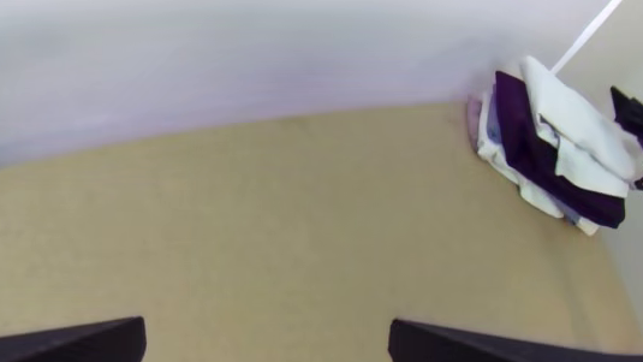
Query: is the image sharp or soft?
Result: Somewhat soft and blurry
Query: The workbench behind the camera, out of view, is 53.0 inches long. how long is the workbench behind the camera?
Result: The workbench is 53.0 inches long.
Query: What's the depth to point x=468, y=297? Answer in centimetres.
Result: 53.7 cm.
Query: which one closer to camera, point x=10, y=54 or the white cloth at pixel x=573, y=122?
Result: Point x=10, y=54.
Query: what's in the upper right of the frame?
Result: It's a stack of folded cloths.
Query: How long would a straight line from point x=468, y=297 to the white cloth at pixel x=573, y=122 be? Answer in centimetres.
Result: 35.9 cm.
Query: Looking from the camera, how much further away is point x=369, y=98 than point x=569, y=168? Answer in centimetres.
Result: 20.4 cm.
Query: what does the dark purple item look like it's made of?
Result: It looks like it's made of fabric.
